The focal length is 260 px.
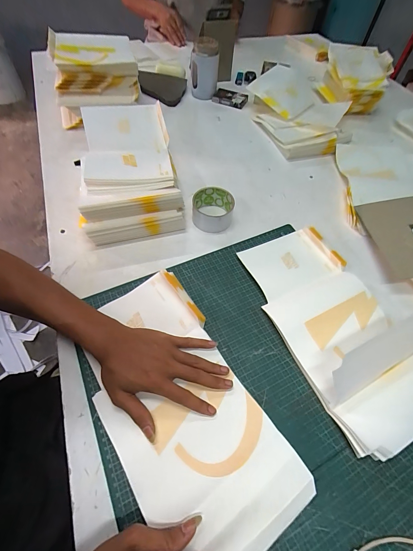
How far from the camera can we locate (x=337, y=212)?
0.57 m

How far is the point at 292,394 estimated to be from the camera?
14.51 inches

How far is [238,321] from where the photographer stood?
16.71 inches

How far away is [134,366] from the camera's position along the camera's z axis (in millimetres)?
331

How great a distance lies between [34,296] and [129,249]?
0.18 m

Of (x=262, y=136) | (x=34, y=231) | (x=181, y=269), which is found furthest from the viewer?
(x=34, y=231)

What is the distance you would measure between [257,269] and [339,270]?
0.486 ft

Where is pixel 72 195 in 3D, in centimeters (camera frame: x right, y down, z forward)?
(-30.6, -18.2, 59.7)

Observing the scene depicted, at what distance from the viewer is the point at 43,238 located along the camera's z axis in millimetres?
1465

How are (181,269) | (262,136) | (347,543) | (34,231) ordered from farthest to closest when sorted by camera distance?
(34,231), (262,136), (181,269), (347,543)

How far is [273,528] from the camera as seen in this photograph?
283mm

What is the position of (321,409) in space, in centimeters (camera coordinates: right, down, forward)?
(15.9, 18.5, 36.3)

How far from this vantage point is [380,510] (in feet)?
1.01

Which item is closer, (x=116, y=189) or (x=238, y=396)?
(x=238, y=396)

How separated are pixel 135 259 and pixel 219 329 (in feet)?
0.67

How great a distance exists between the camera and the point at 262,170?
24.58 inches

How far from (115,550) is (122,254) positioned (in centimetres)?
39.2

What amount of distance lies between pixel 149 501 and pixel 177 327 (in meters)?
0.20

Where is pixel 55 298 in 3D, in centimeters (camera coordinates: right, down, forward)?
(-20.8, 3.2, 36.3)

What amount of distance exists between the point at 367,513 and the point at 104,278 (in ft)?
1.57

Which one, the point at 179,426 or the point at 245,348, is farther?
the point at 245,348

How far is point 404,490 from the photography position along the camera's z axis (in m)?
0.32

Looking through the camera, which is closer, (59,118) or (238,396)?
(238,396)
